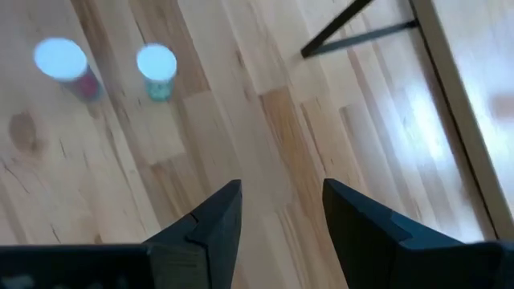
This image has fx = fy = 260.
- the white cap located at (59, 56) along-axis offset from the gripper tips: 0.074 m
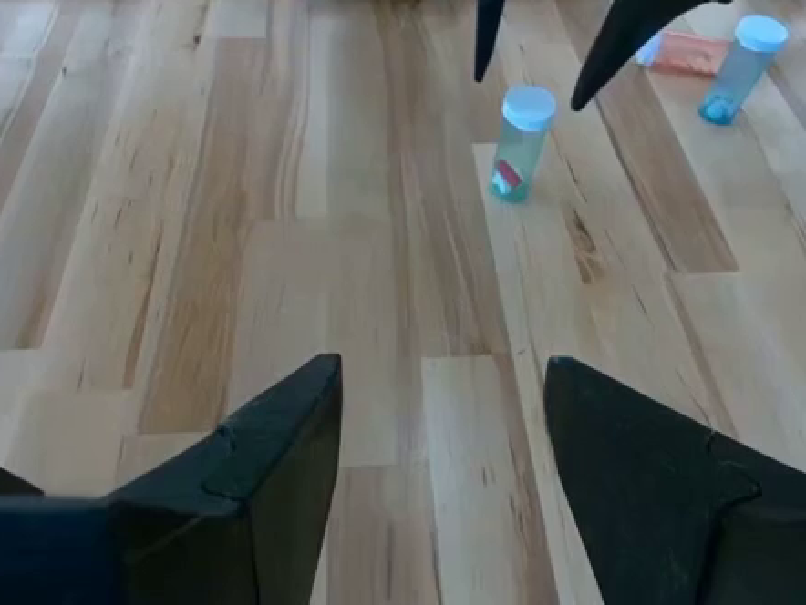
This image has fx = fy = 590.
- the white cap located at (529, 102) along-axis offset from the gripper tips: 0.208 m
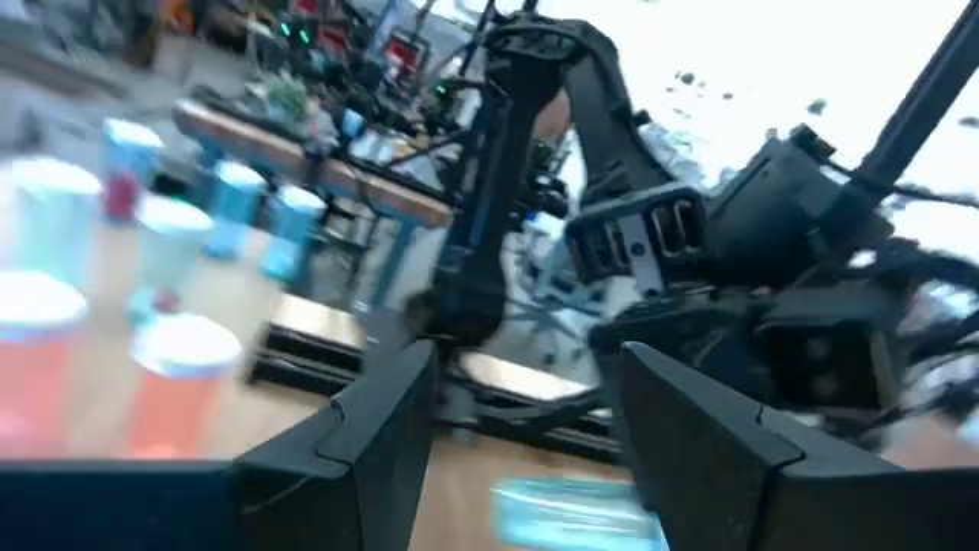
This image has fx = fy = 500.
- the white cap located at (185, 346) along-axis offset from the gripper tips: 0.043 m
